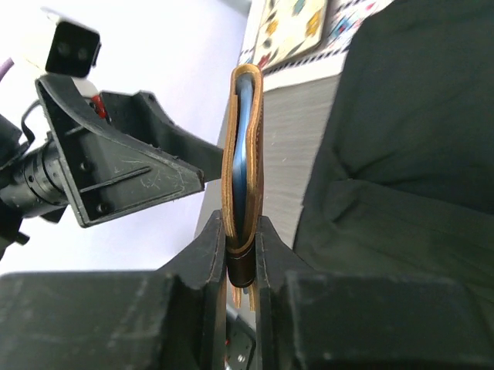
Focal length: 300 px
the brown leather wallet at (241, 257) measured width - 17 mm
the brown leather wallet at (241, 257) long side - 93 mm
